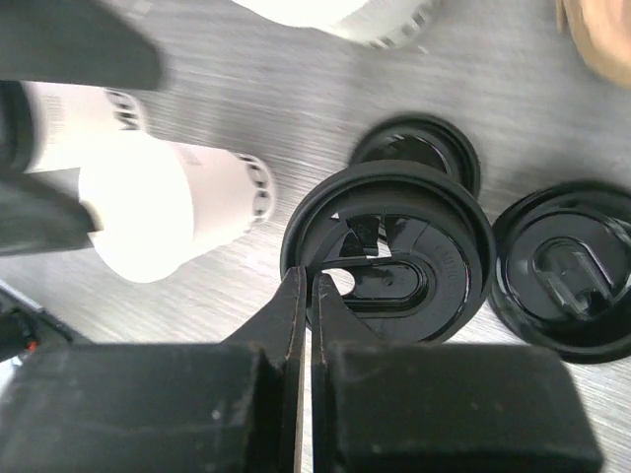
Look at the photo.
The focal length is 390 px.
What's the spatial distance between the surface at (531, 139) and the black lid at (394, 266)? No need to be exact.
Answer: 6 inches
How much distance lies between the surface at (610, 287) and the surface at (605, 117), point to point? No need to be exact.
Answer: 4 inches
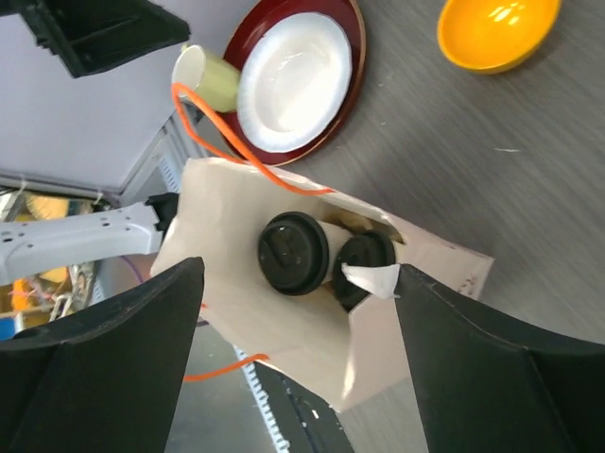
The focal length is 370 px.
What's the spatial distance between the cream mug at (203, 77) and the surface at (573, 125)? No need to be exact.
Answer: 19 inches
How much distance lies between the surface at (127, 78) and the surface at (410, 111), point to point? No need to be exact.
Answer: 20 inches
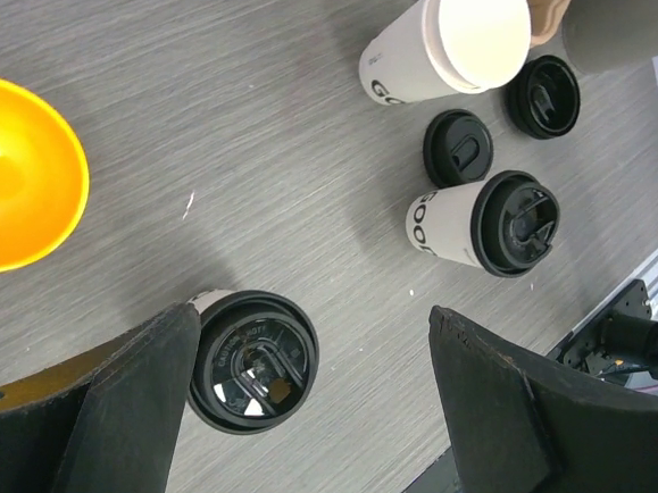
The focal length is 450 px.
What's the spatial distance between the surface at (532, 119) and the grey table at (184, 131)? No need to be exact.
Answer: 14 inches
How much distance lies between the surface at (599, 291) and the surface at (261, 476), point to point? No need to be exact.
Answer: 20 inches
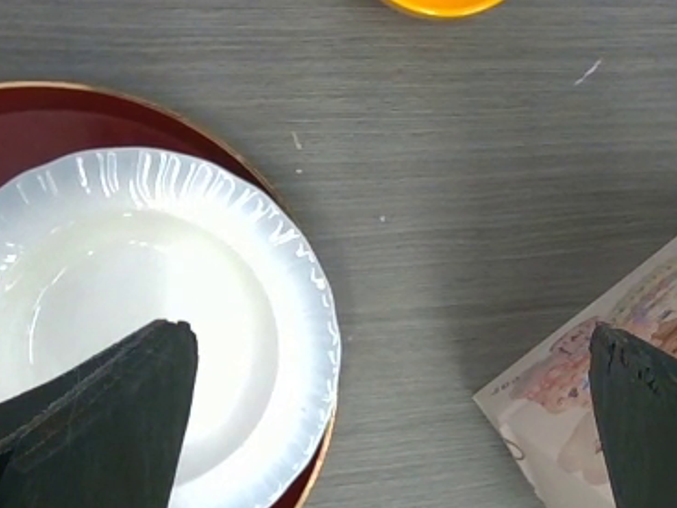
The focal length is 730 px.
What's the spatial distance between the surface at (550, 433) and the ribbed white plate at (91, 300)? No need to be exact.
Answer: 10 inches
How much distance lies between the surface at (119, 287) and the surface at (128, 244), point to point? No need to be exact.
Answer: 1 inch
